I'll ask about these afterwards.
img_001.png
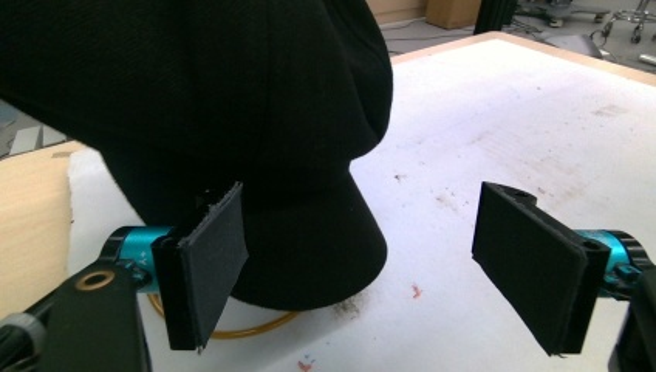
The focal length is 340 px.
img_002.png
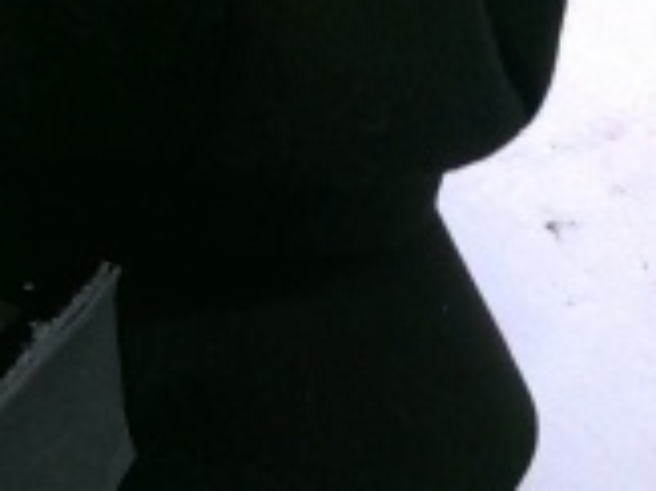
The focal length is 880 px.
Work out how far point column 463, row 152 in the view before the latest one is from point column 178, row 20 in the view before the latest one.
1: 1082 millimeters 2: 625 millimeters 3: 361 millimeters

3

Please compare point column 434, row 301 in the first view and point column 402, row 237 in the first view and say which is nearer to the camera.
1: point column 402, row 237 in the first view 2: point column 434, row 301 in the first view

2

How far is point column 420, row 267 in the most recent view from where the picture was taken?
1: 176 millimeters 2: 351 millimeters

1

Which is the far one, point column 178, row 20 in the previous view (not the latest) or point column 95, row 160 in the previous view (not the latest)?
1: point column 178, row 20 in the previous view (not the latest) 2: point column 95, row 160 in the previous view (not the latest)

2

